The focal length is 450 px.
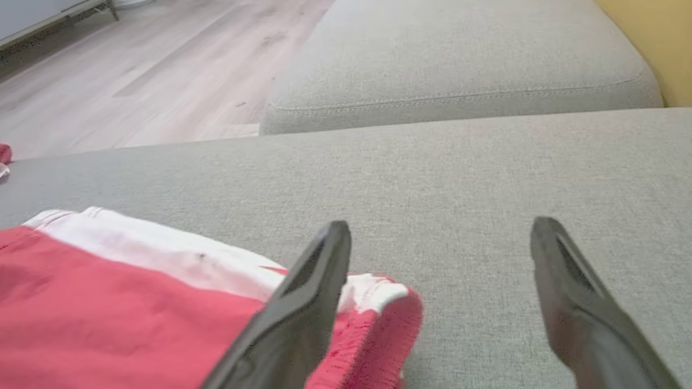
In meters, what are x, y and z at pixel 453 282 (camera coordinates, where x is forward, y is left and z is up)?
(0.252, -0.062, -0.051)

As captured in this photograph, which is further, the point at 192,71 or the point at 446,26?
the point at 192,71

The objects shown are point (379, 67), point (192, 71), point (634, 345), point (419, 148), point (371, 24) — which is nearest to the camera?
point (634, 345)

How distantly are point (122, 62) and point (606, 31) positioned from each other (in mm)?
2128

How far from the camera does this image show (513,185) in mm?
312

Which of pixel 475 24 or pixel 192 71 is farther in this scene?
pixel 192 71

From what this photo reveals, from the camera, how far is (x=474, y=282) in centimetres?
24.9

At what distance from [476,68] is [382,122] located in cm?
14.3

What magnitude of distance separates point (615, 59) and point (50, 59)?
2.682 m

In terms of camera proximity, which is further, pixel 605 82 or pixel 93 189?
pixel 605 82

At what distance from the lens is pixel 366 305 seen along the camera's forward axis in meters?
0.188

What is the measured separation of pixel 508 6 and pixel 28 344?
28.61 inches

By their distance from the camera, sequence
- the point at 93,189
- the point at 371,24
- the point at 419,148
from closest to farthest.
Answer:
the point at 419,148 → the point at 93,189 → the point at 371,24

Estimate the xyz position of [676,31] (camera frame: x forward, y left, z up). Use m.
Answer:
(0.523, -0.434, 0.219)

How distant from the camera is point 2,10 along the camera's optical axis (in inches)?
89.49

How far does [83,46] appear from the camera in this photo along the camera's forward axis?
2.598m

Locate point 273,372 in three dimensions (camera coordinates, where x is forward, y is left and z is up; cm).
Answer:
(7.3, 1.1, -2.8)

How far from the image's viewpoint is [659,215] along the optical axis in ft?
0.850

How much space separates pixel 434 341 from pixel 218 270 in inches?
5.03

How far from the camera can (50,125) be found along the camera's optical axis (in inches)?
68.25

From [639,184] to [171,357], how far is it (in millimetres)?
307

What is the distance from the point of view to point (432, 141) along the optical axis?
395mm

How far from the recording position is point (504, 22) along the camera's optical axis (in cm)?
65.0
